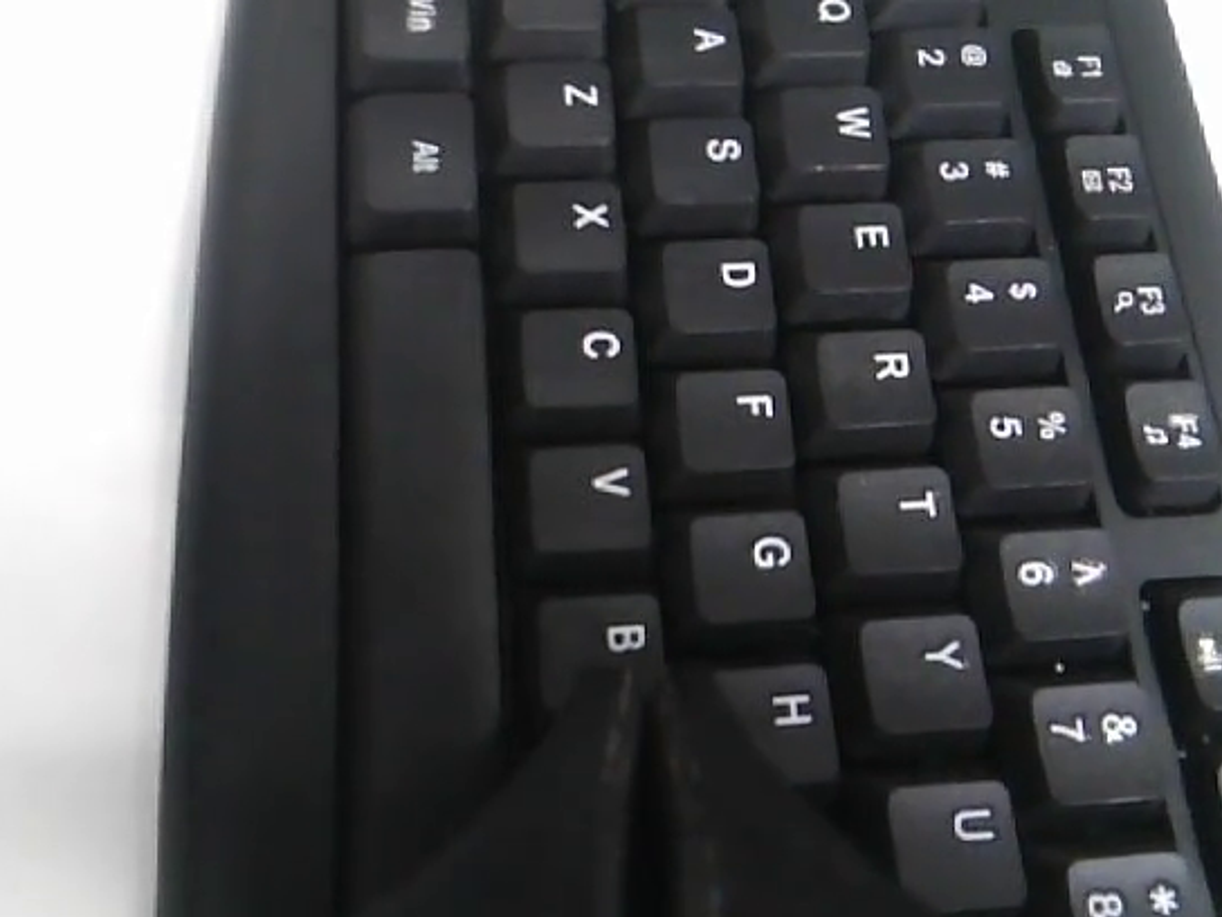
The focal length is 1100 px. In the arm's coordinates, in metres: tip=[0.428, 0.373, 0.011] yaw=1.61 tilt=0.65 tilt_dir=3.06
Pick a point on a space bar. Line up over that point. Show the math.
Space bar: at (421, 585)
Where the gripper would land: (642, 805)
Gap right in the image ≈ -0.027 m
Gap up in the image ≈ 0.025 m
Image right, in the arm's axes = (cos(yaw), sin(yaw)) = (cos(1.61), sin(1.61)) = (-0.039, 0.999)
Image up, in the arm's axes = (-sin(yaw), cos(yaw)) = (-0.999, -0.039)
Move = gap right × image right + gap up × image up = -0.027 × (-0.039, 0.999) + 0.025 × (-0.999, -0.039) = (-0.024, -0.028) m
Goal = tip + move = (0.428, 0.373) + (-0.024, -0.028) = (0.404, 0.345) m
Distance to move = √((-0.024)² + (-0.028)²) = 0.037 m
Lined up before the move (within 0.02 m)? 0.037 ≥ 0.02, so no
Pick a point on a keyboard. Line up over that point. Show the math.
Keyboard: at (776, 358)
Where the gripper would land: (642, 805)
Gap right in the image ≈ 0.017 m
Gap up in the image ≈ 0.057 m
Image right, in the arm's axes = (cos(yaw), sin(yaw)) = (cos(1.61), sin(1.61)) = (-0.039, 0.999)
Image up, in the arm's axes = (-sin(yaw), cos(yaw)) = (-0.999, -0.039)
Move = gap right × image right + gap up × image up = 0.017 × (-0.039, 0.999) + 0.057 × (-0.999, -0.039) = (-0.058, 0.015) m
Goal = tip + move = (0.428, 0.373) + (-0.058, 0.015) = (0.370, 0.388) m
Distance to move = √((-0.058)² + 0.015²) = 0.060 m
Lined up before the move (within 0.02 m)? 0.060 ≥ 0.02, so no
